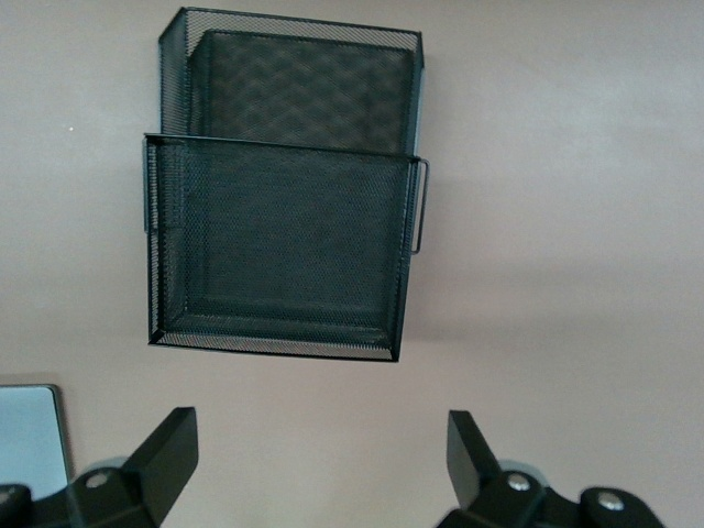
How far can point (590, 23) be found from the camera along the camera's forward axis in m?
0.504

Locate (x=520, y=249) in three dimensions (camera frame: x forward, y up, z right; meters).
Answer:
(0.556, 0.022, 0.217)

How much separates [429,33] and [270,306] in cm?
38.6

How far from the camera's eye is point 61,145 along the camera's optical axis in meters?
0.518

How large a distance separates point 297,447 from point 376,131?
1.460 ft

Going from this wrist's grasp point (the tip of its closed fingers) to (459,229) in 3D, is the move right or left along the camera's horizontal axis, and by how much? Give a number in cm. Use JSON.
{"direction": "right", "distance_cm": 14.5}

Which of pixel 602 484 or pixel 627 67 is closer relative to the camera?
pixel 627 67

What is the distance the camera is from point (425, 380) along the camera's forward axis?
588 mm

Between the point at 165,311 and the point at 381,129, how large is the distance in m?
0.323

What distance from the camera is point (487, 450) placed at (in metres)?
0.120

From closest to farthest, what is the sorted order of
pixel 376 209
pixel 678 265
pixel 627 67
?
pixel 376 209 < pixel 627 67 < pixel 678 265

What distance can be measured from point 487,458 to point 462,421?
0.020m

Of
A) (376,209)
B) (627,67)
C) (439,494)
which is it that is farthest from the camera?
(439,494)

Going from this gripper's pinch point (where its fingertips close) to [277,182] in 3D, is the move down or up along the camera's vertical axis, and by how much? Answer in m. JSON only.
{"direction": "up", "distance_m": 0.152}

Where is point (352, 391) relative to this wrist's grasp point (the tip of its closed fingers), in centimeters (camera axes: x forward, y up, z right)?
(42.6, -11.4, 0.8)

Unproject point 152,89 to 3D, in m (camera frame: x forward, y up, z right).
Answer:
(0.508, 0.212, -0.244)

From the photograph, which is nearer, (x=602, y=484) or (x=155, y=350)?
(x=155, y=350)

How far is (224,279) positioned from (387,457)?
0.341 m

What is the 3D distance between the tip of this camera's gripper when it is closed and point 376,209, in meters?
0.318

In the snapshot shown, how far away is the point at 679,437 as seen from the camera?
61.3 centimetres

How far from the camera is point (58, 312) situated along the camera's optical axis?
0.559 metres

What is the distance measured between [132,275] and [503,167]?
0.496 meters

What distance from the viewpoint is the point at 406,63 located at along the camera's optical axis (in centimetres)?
50.6

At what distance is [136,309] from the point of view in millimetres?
561

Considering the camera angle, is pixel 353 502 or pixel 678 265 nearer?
pixel 678 265

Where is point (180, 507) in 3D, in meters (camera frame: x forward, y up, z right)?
(0.621, -0.356, -0.256)

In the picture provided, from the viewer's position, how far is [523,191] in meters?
0.542
